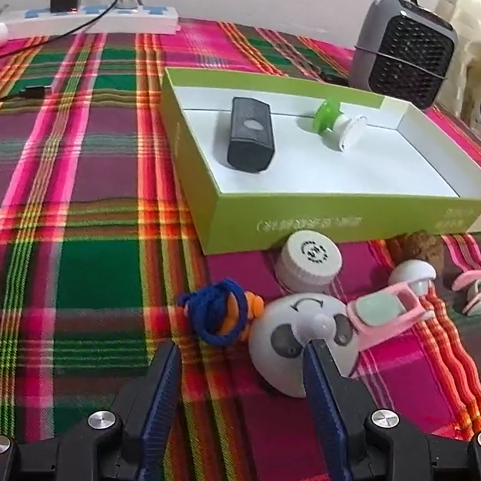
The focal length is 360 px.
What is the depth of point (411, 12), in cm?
28.3
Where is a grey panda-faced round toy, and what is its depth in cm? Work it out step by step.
Position in the image: (298, 318)
Edges: (252, 361), (351, 327)
Span in the image = sqrt((351 - 252)^2 + (361 - 327)^2) = 105 px
True span ≈ 4.0 cm
Distance from the camera = focal length * true span / span in the image = 360 * 4.0 / 105 = 13.7 cm
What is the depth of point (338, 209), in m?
0.169
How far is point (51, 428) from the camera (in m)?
0.101
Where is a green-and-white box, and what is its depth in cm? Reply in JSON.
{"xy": [406, 178], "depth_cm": 26.7}
